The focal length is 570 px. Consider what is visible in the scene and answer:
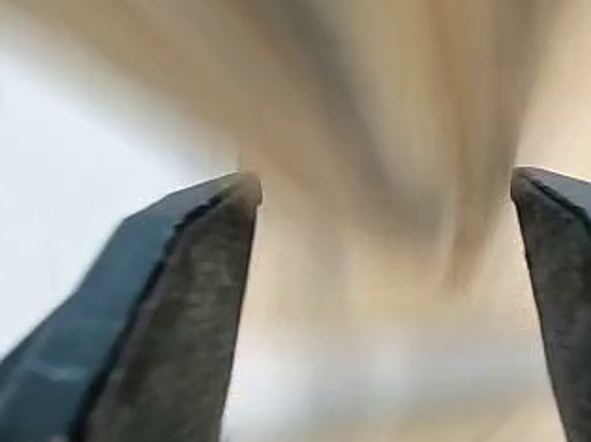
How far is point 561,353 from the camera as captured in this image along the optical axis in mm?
78

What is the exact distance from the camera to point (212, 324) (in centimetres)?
8.3

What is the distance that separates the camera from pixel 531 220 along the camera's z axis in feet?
0.289

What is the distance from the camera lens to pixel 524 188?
9.1 cm

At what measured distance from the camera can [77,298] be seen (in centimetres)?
6.8

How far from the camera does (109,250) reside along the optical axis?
7.5cm

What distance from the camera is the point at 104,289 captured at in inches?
2.70
